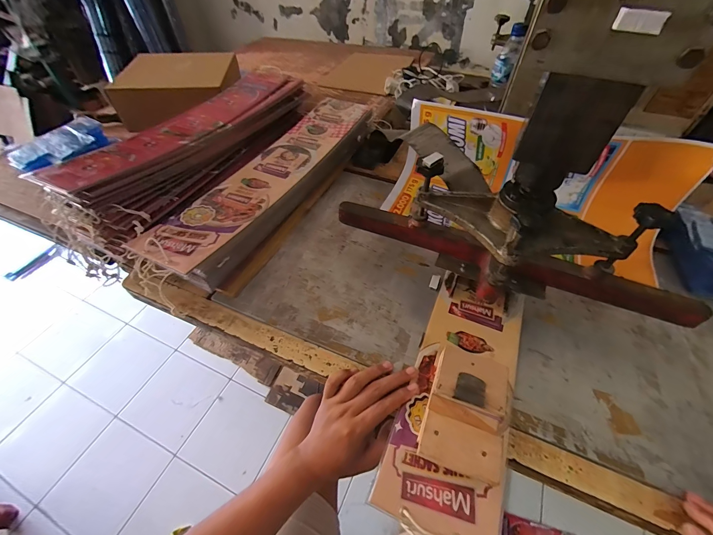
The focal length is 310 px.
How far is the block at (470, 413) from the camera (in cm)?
35.0
